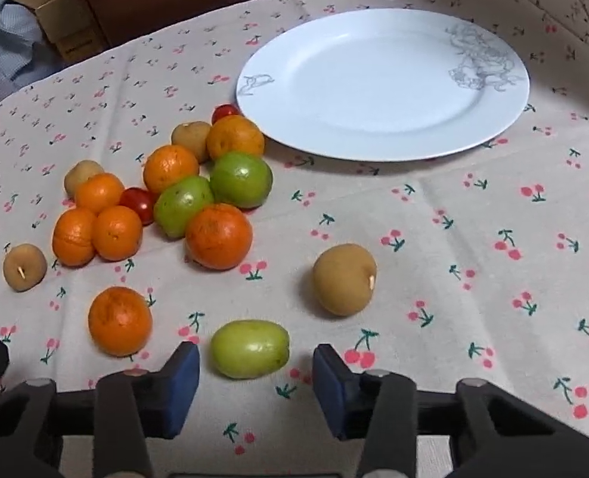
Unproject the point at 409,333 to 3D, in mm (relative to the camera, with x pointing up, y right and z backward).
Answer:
(-38, 47, -174)

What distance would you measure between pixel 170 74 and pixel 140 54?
0.256 feet

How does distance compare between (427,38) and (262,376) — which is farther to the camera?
(427,38)

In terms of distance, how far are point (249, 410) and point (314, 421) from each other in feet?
0.087

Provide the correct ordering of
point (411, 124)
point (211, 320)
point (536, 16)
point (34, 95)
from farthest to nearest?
point (34, 95) → point (536, 16) → point (411, 124) → point (211, 320)

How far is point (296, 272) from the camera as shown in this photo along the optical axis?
20.7 cm

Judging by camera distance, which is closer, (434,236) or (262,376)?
(262,376)

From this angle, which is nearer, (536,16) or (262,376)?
(262,376)

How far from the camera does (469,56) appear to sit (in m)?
0.294

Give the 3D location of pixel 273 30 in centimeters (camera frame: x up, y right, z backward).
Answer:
(19.7, -1.7, -38.7)

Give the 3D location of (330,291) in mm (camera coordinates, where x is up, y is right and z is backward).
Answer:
(-21, 14, -176)

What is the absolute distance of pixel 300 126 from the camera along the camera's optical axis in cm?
26.4

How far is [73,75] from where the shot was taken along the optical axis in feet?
1.392

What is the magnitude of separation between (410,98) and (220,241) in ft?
0.535

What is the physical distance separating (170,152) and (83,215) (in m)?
0.062

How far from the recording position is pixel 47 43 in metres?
0.608

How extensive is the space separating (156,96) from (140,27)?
21.2 centimetres

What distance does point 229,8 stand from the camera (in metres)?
0.439

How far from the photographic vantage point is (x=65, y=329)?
0.209 meters

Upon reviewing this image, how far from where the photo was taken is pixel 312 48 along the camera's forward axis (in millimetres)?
334

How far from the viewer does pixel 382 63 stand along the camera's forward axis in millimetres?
308

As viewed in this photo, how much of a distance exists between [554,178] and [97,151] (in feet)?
1.025

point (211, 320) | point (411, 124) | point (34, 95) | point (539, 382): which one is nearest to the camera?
point (539, 382)
